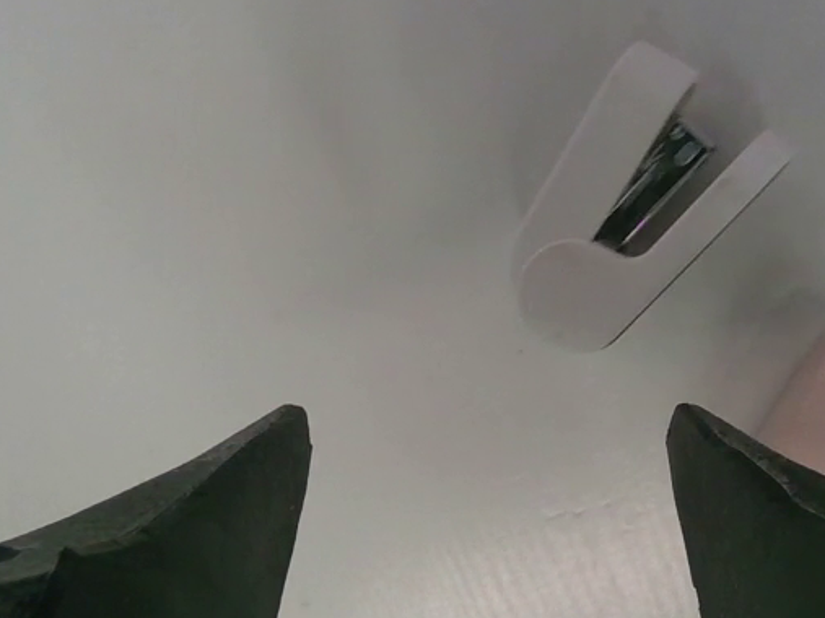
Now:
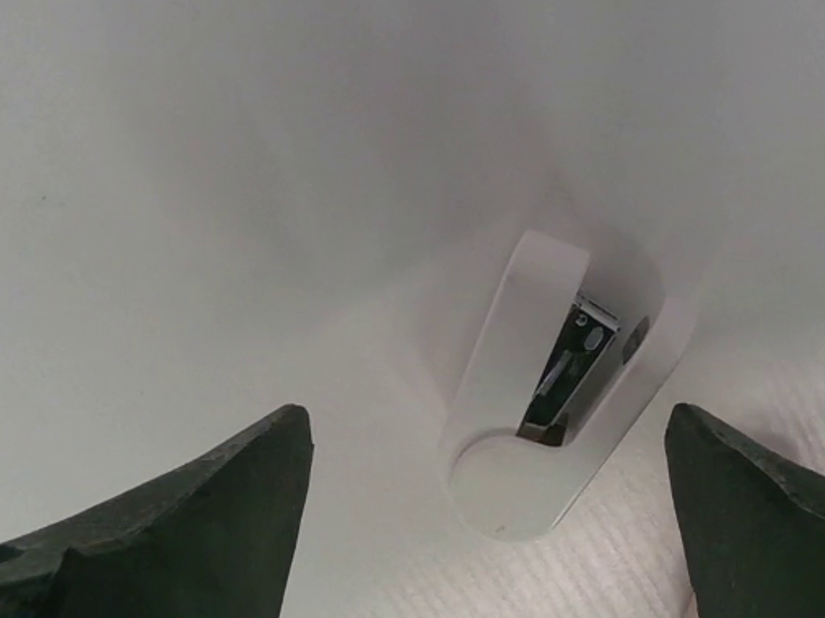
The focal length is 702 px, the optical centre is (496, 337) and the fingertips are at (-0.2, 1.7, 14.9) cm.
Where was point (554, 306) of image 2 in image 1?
[651, 116]
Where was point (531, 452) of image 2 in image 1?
[605, 261]
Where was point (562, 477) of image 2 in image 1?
[634, 286]
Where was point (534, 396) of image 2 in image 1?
[616, 205]
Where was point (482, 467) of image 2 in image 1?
[552, 272]
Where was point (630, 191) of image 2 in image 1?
[748, 18]
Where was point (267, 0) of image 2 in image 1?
out of view
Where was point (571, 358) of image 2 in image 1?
[660, 170]
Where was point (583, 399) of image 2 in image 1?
[666, 212]
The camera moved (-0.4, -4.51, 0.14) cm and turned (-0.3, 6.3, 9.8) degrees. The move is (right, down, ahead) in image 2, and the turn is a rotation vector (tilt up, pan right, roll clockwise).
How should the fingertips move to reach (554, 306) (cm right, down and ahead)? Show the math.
In image 1: (651, 116)
Lens distortion: small
Without the rotation = (651, 116) rotated by (0.3, -6.3, -9.8) degrees = (533, 99)
Disparity in y = 99 - 306 = -207 px
Pixels from centre = 99 - 337 = -238 px
Depth = (focal length * move down - pixels from centre * move ahead) / disparity = (702 * (-4.51) - (-238) * 0.14) / (-207) = (-3166.02 - (-33.32)) / (-207) = -3132.7 / (-207) = 15.1 cm
Right of the camera = (x - centre x) * depth / focal length = (554 - 496) * 15.1 / 702 = 1.2 cm
Down from the camera = (y - centre y) * depth / focal length = (306 - 337) * 15.1 / 702 = -0.7 cm
Offset = (right, down, depth) - fingertips = (1.2, -0.7, 15.1) - (-0.2, 1.7, 14.9) = (1.4, -2.4, 0.2) cm
Would closing now pinch that exact spot? no
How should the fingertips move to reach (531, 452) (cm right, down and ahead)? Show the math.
In image 1: (605, 261)
Lens distortion: small
Without the rotation = (605, 261) rotated by (0.3, -6.3, -9.8) degrees = (513, 247)
Disparity in y = 247 - 452 = -205 px
Pixels from centre = 247 - 337 = -90 px
Depth = (focal length * move down - pixels from centre * move ahead) / disparity = (702 * (-4.51) - (-90) * 0.14) / (-205) = (-3166.02 - (-12.6)) / (-205) = -3153.42 / (-205) = 15.4 cm
Right of the camera = (x - centre x) * depth / focal length = (531 - 496) * 15.4 / 702 = 0.8 cm
Down from the camera = (y - centre y) * depth / focal length = (452 - 337) * 15.4 / 702 = 2.5 cm
Offset = (right, down, depth) - fingertips = (0.8, 2.5, 15.4) - (-0.2, 1.7, 14.9) = (1.0, 0.8, 0.5) cm
Would closing now pinch that exact spot? yes
